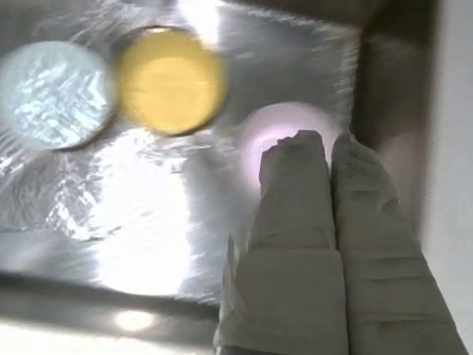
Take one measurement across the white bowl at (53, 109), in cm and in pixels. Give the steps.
True size ≈ 12.6 cm
Opposite edges: (43, 41), (59, 149)
Size in the image = sqrt((59 - 43)^2 + (149 - 41)^2) = 109 px
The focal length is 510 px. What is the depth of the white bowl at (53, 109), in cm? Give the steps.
Distance = focal length * true size / size in the image = 510 * 12.6 / 109 = 59.0 cm
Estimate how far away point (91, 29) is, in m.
0.622
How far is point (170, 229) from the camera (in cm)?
58.7
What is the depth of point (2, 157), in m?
0.574
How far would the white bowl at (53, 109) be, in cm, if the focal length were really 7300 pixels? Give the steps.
Distance = focal length * true size / size in the image = 7300 * 12.6 / 109 = 843.9 cm
